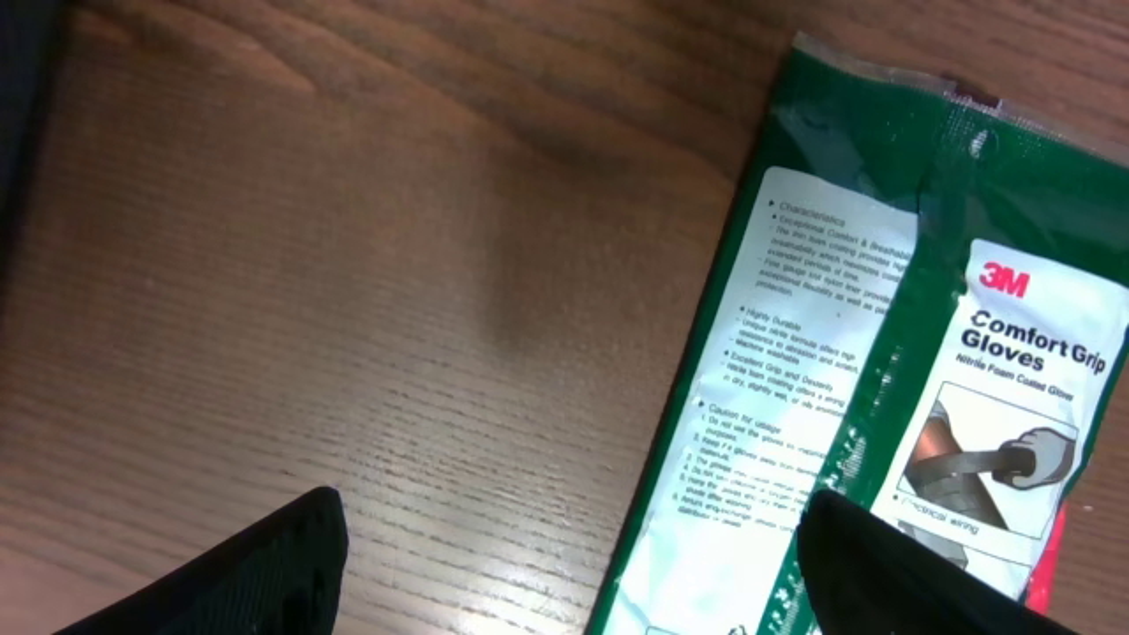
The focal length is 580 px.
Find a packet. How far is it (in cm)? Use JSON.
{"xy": [904, 358], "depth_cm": 18.0}
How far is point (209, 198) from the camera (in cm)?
18.9
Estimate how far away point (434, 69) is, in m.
0.19
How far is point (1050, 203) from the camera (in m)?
0.18
